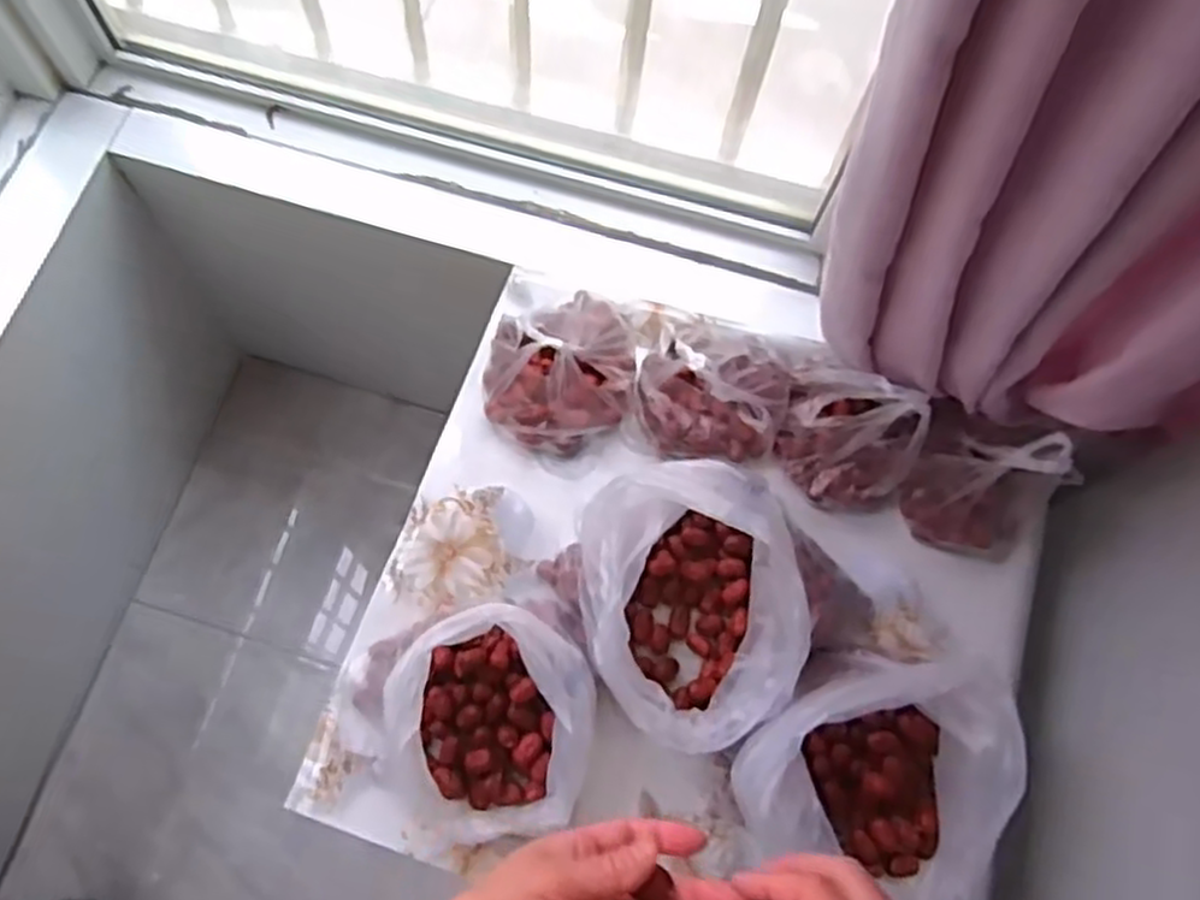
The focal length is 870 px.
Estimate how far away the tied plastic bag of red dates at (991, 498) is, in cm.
80.6
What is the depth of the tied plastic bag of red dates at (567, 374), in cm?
86.2
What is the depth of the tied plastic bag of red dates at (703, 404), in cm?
84.2
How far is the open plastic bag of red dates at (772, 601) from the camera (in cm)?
76.3
